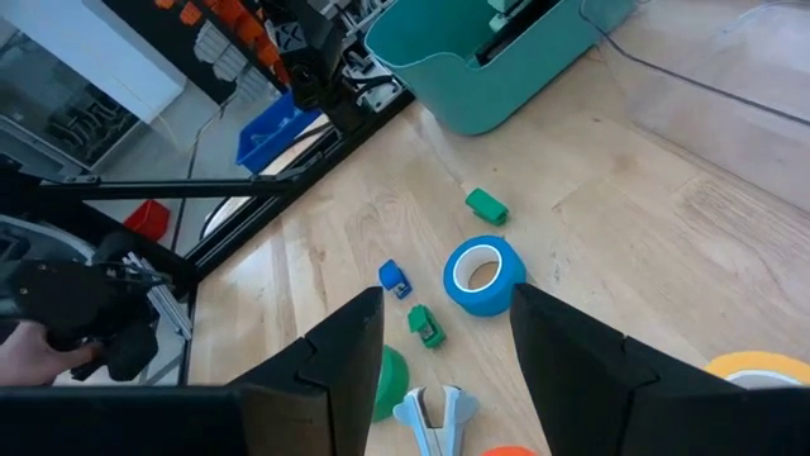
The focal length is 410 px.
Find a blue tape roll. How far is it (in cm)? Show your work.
Location: (485, 302)
Edges: (457, 303), (512, 248)
Span in pixels = sqrt((512 - 457)^2 + (303 - 248)^2) = 78 px
True span: about 6.0 cm
Distance from the camera = focal length * true span / span in pixels = 410 * 6.0 / 78 = 31.5 cm
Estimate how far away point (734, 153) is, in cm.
28.5
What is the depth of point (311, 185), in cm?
61.4
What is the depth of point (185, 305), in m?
0.624
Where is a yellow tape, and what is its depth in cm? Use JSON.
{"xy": [738, 365], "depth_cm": 20.2}
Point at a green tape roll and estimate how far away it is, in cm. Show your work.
Location: (392, 385)
Edges: (387, 417), (398, 352)
Span in pixels = sqrt((398 - 387)^2 + (417 - 352)^2) = 66 px
True span: about 5.0 cm
Distance from the camera = focal length * true span / span in pixels = 410 * 5.0 / 66 = 31.1 cm
